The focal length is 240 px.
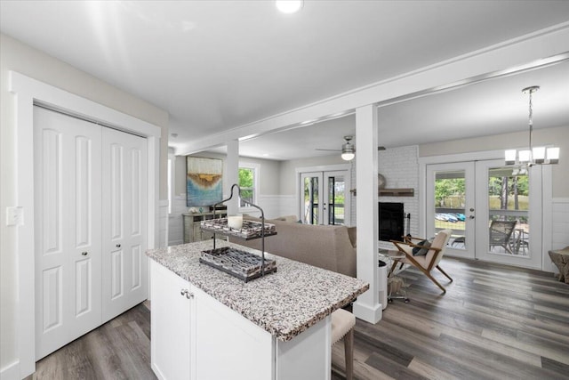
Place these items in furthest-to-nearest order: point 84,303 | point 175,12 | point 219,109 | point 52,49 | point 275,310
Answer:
point 219,109
point 84,303
point 52,49
point 175,12
point 275,310

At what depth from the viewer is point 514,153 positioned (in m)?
2.84

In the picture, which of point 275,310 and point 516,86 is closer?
point 275,310

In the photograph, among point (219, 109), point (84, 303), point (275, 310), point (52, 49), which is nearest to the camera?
point (275, 310)

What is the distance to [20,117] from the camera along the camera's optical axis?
172 centimetres

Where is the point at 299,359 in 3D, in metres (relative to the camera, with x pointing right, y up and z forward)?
(0.06, -0.67, 0.95)

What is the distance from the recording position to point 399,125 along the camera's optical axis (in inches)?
150

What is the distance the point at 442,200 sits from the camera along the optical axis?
5.13m

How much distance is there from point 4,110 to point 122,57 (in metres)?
0.87

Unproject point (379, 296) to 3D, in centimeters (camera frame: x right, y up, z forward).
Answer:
(105, -119, 267)

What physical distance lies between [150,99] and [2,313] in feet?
7.46

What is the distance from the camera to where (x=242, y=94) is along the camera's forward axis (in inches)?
107

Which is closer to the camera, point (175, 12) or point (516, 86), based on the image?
point (175, 12)

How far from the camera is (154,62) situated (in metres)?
2.04

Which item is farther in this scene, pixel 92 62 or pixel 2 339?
pixel 92 62

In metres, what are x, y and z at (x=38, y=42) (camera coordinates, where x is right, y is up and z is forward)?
(-1.82, 1.09, 1.77)

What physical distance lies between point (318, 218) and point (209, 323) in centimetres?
614

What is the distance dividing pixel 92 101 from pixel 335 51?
225 centimetres

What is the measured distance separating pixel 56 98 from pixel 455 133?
18.3 feet

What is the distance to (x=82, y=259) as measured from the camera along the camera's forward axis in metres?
2.21

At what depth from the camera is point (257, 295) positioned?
1.05 meters

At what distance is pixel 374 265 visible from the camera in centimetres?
243

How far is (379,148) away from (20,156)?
17.5 ft
